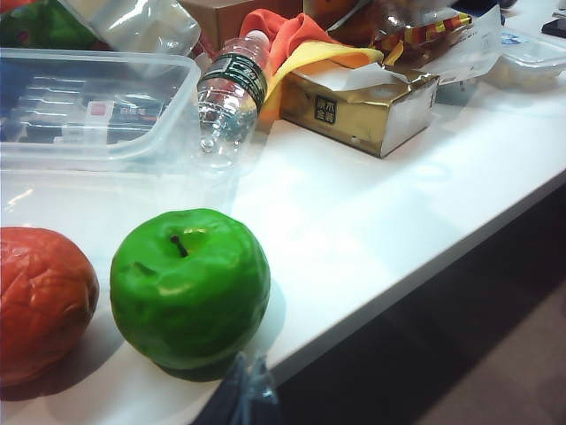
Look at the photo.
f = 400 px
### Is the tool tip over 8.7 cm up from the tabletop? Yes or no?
Yes

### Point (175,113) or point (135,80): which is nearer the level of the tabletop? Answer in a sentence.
It's point (135,80).

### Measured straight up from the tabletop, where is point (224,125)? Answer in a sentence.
Its height is 3.7 cm.

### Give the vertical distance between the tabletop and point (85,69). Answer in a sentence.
Its height is 6.2 cm.

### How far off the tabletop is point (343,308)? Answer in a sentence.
It's 0.0 cm up.

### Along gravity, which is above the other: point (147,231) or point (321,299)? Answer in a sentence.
It's point (147,231).

